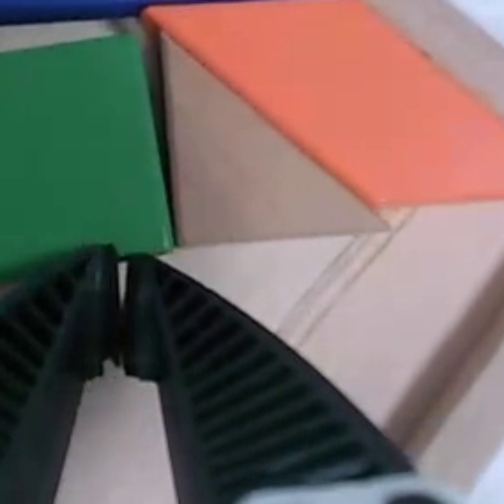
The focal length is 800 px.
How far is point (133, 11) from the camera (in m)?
0.126
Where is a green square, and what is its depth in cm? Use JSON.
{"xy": [41, 142], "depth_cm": 12.1}
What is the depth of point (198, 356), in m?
0.100
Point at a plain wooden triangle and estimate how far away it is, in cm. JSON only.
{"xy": [246, 186], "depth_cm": 12.4}
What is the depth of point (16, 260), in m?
0.118
